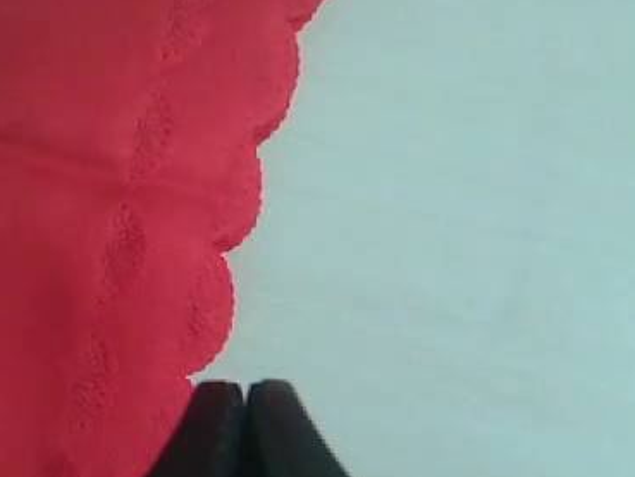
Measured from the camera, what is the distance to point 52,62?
23.7cm

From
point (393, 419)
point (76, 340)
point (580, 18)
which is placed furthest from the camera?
point (580, 18)

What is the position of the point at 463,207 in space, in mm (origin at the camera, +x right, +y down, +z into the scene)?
(45, -10, 269)

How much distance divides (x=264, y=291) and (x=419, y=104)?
7.6cm

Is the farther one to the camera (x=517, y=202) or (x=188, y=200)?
(x=517, y=202)

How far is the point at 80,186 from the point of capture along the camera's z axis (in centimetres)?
23.9

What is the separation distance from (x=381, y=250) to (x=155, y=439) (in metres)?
0.087

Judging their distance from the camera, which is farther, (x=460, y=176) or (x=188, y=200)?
(x=460, y=176)

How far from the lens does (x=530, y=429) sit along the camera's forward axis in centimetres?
26.9

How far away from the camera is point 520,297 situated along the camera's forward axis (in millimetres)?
271

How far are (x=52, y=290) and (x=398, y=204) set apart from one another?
0.107 m

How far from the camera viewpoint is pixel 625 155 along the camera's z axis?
282mm

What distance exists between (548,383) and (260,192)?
10.7cm

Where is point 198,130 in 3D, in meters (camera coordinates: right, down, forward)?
(-0.035, -0.032, 0.249)

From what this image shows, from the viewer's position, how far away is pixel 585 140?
11.01 inches

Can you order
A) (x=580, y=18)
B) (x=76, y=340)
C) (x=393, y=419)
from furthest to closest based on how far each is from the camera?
(x=580, y=18) > (x=393, y=419) > (x=76, y=340)

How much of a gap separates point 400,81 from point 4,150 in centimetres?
12.1

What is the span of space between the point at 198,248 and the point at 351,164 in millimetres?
54

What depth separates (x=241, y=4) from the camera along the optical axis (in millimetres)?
254

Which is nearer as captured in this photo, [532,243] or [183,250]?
[183,250]

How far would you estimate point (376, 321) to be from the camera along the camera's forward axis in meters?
0.261

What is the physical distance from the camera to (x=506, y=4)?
27.5 cm

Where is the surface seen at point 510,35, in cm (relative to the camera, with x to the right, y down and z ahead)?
(6.1, -6.5, 27.5)
